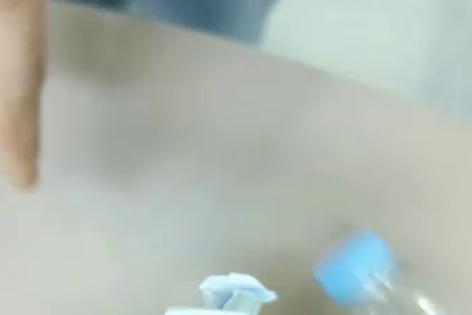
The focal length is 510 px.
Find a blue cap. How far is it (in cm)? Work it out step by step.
Position in the image: (345, 271)
Endpoints: (327, 292), (382, 241)
Size in the image = √((382 − 327)² + (292 − 241)²) = 75 px
Real size ≈ 3.0 cm
Depth = focal length × real size ÷ size in the image = 510 × 3.0 ÷ 75 = 20.4 cm
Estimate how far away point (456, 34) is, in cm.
102.8
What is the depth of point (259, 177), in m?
0.231
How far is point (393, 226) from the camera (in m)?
0.222
